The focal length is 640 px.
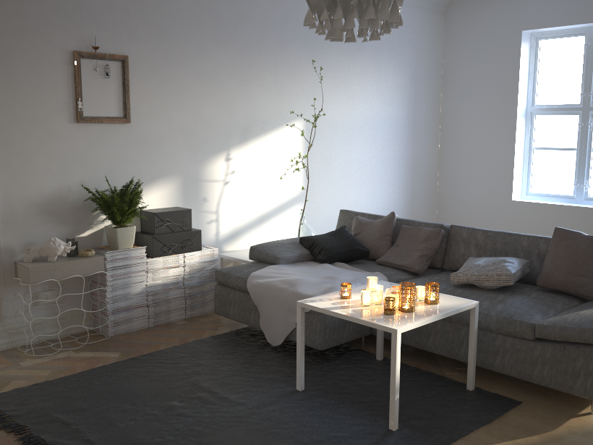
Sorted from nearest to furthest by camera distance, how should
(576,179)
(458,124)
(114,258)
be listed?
(114,258) → (576,179) → (458,124)

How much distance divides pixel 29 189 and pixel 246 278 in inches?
60.0

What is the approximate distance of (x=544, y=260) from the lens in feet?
13.0

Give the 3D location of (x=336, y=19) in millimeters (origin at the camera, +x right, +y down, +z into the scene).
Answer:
(135, -679, 2162)

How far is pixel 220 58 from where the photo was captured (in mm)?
5089

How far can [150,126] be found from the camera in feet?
15.5

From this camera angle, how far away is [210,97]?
16.6 ft

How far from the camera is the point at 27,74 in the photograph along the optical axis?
13.4ft

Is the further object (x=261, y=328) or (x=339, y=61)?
(x=339, y=61)

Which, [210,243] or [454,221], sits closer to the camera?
[210,243]

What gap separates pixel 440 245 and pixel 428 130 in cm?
276

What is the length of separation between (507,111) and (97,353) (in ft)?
15.5

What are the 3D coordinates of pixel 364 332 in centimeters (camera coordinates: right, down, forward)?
(44, 71, 412)

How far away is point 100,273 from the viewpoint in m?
4.39

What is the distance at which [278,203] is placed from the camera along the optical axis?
18.6ft

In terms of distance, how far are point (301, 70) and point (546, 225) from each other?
293 cm

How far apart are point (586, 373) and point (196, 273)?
280cm

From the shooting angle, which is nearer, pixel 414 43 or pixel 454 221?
pixel 414 43

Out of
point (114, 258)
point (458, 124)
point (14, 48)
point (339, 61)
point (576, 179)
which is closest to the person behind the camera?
point (14, 48)

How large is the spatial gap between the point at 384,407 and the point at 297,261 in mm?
1625

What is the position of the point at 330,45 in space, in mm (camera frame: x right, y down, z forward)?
(316, -1628, 5920)

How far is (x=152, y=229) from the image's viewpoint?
4.65 m

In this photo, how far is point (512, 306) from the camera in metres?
3.56
